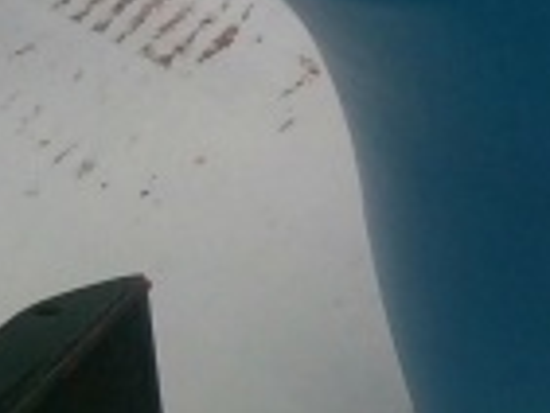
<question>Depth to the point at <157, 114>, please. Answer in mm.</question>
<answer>313 mm.</answer>
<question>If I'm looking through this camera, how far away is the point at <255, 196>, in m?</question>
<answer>0.279 m.</answer>
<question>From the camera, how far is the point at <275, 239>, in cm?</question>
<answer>26.7 cm.</answer>
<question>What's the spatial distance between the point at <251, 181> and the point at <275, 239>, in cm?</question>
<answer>2.5 cm.</answer>
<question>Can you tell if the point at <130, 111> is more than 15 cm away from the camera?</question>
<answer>Yep.</answer>
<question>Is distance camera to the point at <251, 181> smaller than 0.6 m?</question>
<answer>Yep.</answer>
